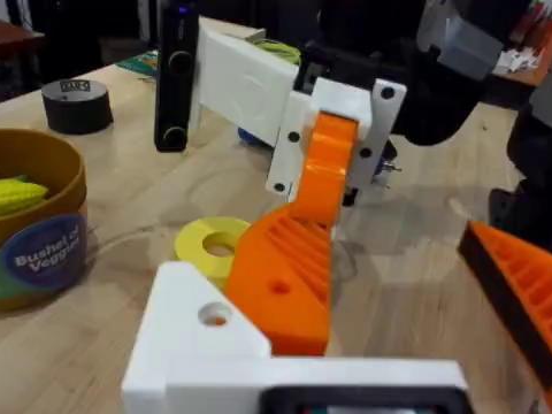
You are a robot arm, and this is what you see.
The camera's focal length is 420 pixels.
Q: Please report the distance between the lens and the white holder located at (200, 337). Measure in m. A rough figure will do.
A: 0.12m.
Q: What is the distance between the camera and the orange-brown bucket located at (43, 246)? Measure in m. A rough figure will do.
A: 0.30m.
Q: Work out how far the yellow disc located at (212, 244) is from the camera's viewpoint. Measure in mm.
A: 413mm.
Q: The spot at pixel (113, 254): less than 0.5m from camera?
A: Yes.
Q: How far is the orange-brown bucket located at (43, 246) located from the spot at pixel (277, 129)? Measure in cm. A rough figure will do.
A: 19cm.
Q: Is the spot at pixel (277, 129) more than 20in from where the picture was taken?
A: No.
